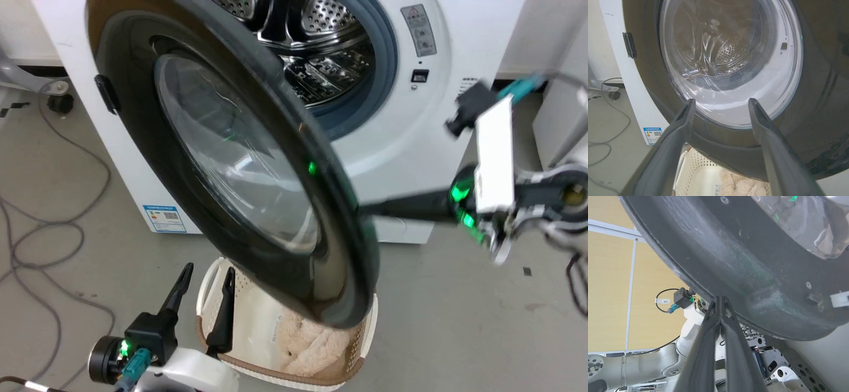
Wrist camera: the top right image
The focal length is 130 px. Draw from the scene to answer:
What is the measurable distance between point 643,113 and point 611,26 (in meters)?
0.295

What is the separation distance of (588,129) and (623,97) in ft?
0.965

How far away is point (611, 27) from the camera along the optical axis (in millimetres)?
335

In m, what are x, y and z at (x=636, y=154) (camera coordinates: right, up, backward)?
(-0.371, -0.258, -0.612)

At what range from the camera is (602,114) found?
816 mm

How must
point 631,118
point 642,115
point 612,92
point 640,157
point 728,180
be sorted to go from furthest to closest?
point 612,92 → point 631,118 → point 640,157 → point 642,115 → point 728,180

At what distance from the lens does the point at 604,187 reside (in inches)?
19.54

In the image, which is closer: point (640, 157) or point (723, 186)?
point (723, 186)

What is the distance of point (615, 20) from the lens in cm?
32.6

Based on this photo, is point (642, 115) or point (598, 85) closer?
point (642, 115)

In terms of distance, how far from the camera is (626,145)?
65.0 centimetres

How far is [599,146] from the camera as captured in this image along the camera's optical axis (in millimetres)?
638

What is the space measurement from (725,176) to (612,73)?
1046 mm

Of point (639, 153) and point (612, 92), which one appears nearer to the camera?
point (639, 153)

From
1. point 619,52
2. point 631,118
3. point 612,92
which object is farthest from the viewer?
point 612,92

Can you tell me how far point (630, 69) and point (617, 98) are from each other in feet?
2.328

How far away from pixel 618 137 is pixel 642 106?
1.150 ft

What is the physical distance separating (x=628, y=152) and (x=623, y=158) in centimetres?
3.4

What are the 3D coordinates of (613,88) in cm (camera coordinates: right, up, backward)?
(-73.2, 6.6, -93.7)

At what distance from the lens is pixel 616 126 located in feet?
2.434

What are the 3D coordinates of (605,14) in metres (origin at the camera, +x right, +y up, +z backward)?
(-0.282, 0.206, -0.319)

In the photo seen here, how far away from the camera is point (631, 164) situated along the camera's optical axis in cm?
57.4

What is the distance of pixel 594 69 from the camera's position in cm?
93.8
